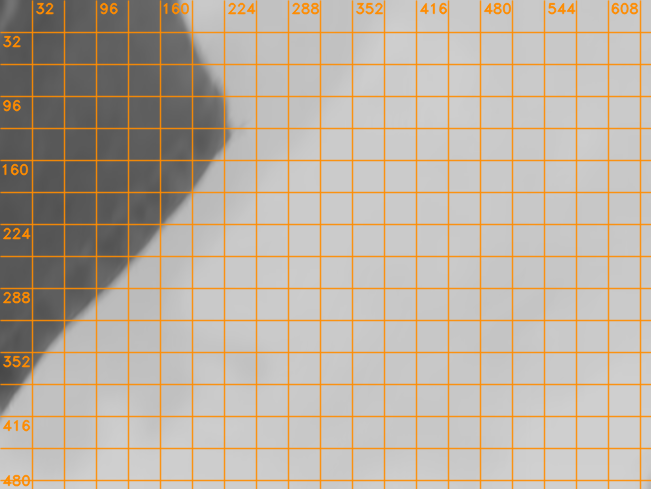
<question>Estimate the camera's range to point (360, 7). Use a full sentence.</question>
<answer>The estimated depth of point (360, 7) from the camera is 21.1 inches.</answer>
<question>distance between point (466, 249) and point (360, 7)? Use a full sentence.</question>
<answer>The segment joining point (466, 249) and point (360, 7) has a length of 6.6 inches.</answer>
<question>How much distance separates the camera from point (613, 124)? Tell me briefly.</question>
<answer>Point (613, 124) is at a depth of 28.3 inches.</answer>
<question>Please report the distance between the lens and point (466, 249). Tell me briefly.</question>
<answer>The distance between the lens and point (466, 249) is 25.8 inches.</answer>
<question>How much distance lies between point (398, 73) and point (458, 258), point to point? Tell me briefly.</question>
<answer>Straight-line distance, point (398, 73) to point (458, 258): 4.9 inches.</answer>
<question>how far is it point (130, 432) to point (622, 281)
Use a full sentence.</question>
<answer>Measured in 3D, the distance from point (130, 432) to point (622, 281) is 14.6 inches.</answer>
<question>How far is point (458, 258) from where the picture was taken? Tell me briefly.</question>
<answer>The camera sees point (458, 258) at a depth of 25.8 inches.</answer>
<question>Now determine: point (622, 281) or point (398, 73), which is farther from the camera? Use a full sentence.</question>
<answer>Of point (622, 281) and point (398, 73), the more distant from the viewpoint is point (622, 281).</answer>
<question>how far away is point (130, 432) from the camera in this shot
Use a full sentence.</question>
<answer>As far as I can tell, point (130, 432) is 20.7 inches from the camera.</answer>
